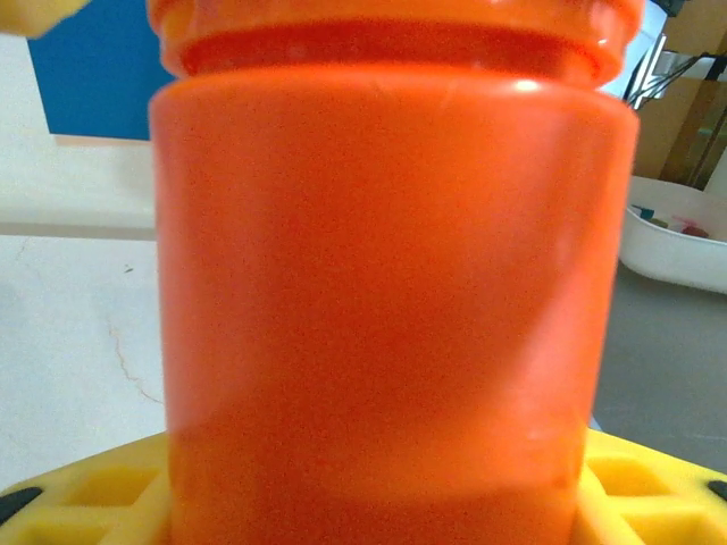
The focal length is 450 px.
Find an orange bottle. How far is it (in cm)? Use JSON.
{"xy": [386, 285], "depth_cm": 4.7}
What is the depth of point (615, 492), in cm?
6.9
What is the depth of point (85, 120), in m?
0.60
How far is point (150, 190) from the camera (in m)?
0.65
